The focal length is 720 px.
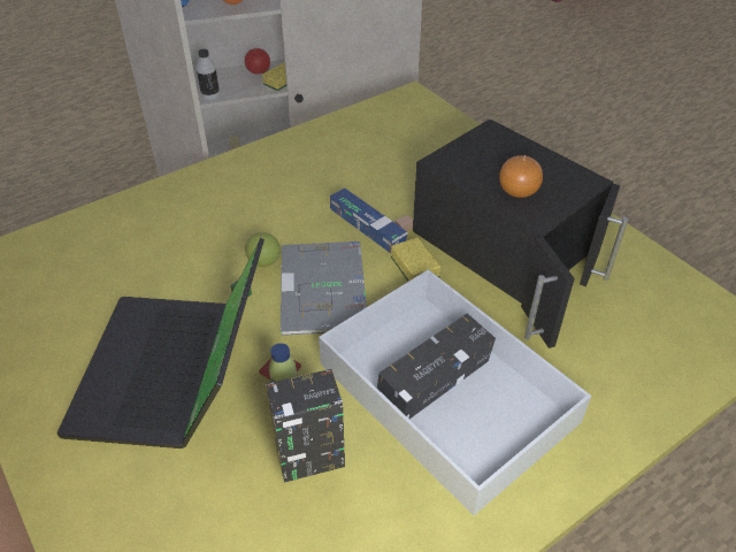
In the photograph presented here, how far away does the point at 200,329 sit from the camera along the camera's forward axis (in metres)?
1.343

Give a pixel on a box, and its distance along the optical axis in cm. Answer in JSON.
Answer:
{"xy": [367, 220], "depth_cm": 152.6}

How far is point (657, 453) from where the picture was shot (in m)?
1.173

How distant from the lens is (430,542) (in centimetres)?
106.6

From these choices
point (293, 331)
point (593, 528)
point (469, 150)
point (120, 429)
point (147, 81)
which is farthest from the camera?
point (147, 81)

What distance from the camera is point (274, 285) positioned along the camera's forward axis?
1443 millimetres

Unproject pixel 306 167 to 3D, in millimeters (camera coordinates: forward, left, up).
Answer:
(1726, 147, 259)

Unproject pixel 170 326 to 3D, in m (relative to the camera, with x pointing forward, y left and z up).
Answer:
(1.349, 0.367, -0.093)

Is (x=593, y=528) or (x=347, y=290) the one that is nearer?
(x=347, y=290)

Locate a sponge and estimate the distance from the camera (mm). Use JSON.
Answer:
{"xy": [414, 259], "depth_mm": 1449}

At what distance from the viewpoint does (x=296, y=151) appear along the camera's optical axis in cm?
177.3

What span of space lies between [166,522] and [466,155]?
870mm

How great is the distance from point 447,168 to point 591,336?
421 mm

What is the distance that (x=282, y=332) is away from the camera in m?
1.349

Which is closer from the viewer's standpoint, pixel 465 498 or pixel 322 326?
pixel 465 498

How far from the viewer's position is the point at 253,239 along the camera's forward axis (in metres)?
1.446

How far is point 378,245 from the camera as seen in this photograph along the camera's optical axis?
5.016 feet

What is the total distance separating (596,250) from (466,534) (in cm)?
59.7

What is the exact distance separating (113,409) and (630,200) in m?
2.130

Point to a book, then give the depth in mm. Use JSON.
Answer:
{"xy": [320, 286], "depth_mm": 1426}
